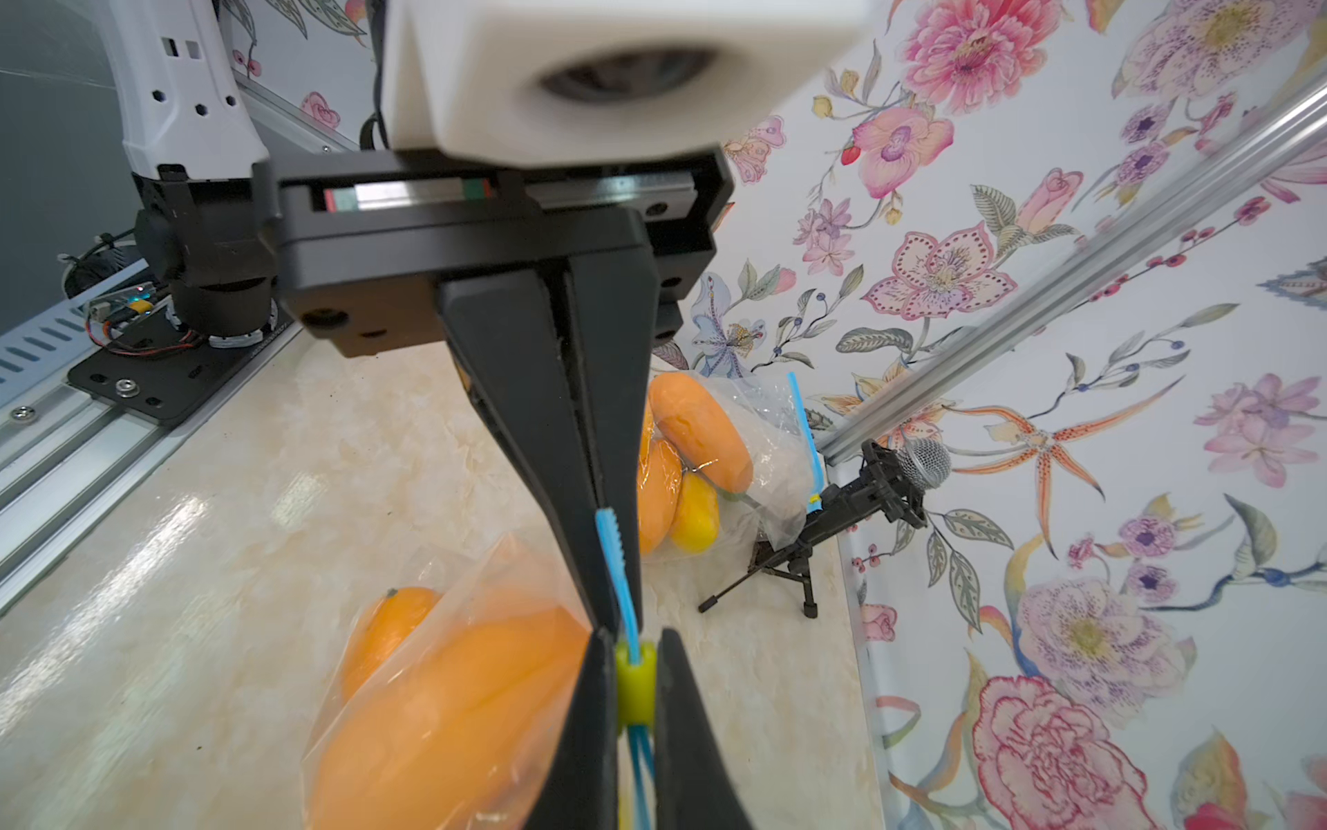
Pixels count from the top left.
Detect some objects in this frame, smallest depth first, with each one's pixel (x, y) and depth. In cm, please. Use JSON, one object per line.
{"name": "black mini tripod", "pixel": [881, 485], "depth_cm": 45.5}
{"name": "yellow toy fruit", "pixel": [695, 527], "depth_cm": 45.7}
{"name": "black microphone", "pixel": [925, 463], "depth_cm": 47.0}
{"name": "orange toy vegetable", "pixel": [685, 413], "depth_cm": 47.9}

